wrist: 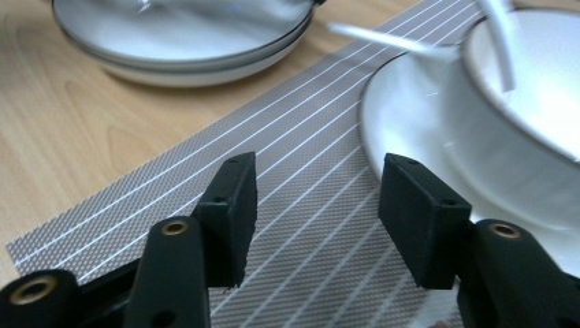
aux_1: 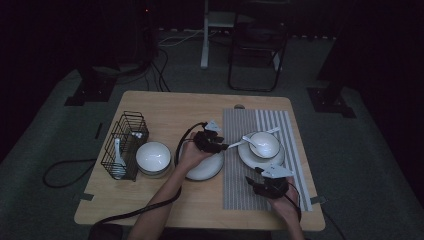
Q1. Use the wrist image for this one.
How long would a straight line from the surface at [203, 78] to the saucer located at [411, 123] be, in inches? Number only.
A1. 5.2

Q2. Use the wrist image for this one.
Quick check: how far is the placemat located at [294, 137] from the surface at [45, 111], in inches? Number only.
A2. 6.3

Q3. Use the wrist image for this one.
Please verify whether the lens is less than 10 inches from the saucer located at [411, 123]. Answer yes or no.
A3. yes

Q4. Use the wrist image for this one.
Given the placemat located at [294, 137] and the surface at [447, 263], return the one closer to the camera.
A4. surface at [447, 263]

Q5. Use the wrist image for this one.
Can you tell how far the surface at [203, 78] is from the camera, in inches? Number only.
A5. 7.0

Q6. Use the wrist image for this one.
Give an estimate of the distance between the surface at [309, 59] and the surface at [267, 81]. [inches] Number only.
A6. 1.7

